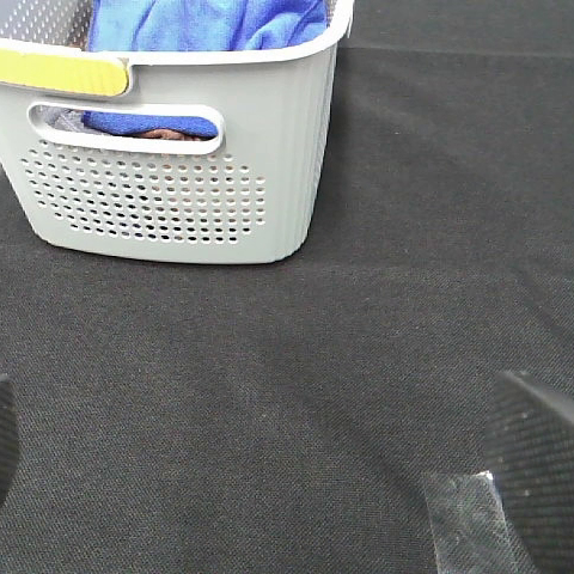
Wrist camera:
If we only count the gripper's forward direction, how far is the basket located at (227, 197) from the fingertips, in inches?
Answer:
11.5
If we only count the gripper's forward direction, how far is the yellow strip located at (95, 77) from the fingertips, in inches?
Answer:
9.4
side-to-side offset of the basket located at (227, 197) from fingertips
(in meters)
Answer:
left by 0.014
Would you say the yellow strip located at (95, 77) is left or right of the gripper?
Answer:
left
